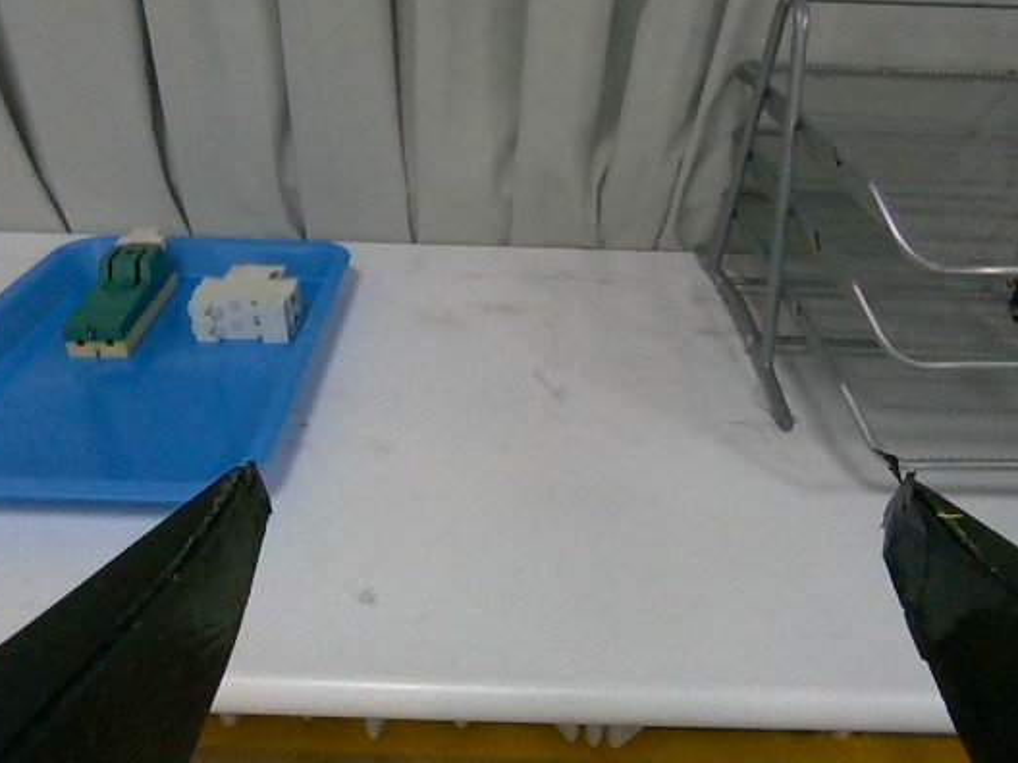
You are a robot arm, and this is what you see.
how wide would u say the white blocky component is

~8.5 cm

Depth of the green-and-cream switch block from the viewer?

~60.8 cm

What's the distance between the white blocky component seen at (243, 307) and the green-and-cream switch block seen at (122, 299)?

~10.1 cm

